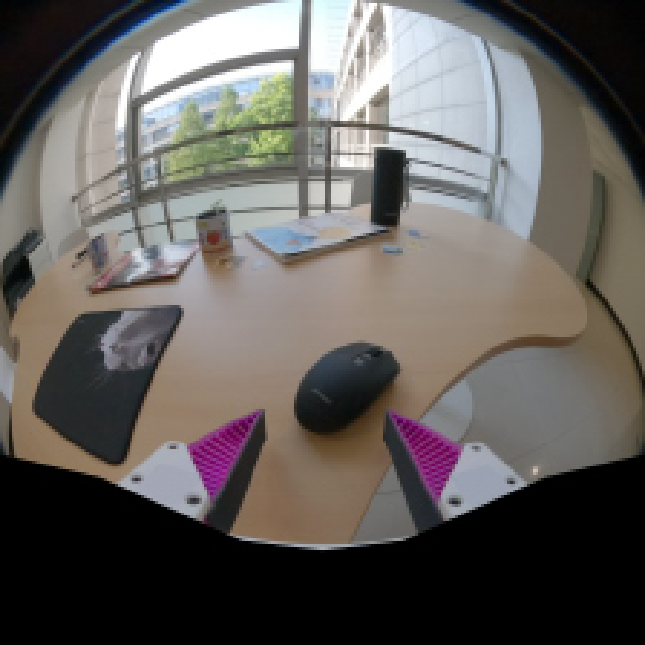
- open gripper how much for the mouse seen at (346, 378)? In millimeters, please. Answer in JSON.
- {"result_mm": 57}
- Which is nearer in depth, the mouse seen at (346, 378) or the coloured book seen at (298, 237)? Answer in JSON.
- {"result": "mouse"}
